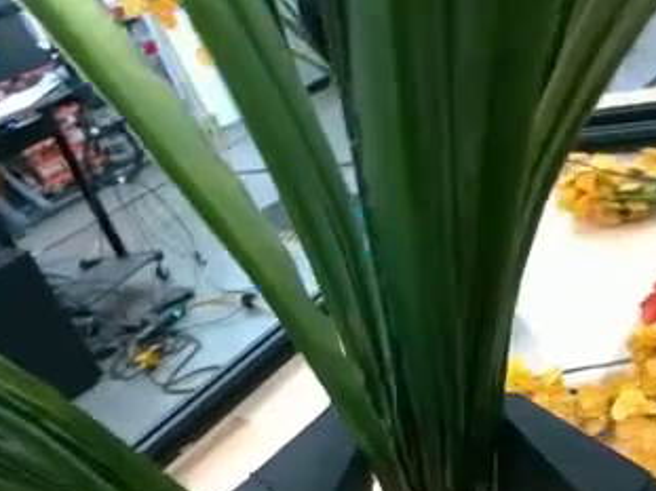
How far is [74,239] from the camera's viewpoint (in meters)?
3.831

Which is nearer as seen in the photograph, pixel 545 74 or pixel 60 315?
pixel 545 74

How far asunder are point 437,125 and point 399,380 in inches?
1.25

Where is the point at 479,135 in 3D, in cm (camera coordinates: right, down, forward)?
(1.6, -1.2, 7.3)

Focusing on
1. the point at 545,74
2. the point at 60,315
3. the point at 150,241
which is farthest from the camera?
the point at 150,241

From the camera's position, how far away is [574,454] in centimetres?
7.7

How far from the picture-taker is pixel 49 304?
2.595 meters

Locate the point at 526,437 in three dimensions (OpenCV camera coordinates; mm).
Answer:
(25, 24, 83)

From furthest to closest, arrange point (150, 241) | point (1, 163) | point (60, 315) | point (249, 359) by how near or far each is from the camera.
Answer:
point (150, 241) > point (1, 163) > point (60, 315) > point (249, 359)

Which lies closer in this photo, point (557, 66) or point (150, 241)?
point (557, 66)

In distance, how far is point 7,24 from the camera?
119.99 inches

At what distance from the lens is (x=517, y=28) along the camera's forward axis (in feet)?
0.228

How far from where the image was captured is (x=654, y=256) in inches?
16.81

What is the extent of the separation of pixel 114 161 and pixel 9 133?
0.715 m

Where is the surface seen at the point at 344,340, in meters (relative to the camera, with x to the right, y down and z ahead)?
(0.002, 0.012, 0.083)

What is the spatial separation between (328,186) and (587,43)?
3.2cm

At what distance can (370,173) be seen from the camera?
7.5 centimetres

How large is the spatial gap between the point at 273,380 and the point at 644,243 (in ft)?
0.872

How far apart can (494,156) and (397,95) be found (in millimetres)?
13

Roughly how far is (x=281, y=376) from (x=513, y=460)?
38.5 centimetres

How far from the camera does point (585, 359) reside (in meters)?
0.360

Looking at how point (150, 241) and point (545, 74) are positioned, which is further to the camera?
point (150, 241)

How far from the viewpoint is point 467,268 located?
0.260 feet
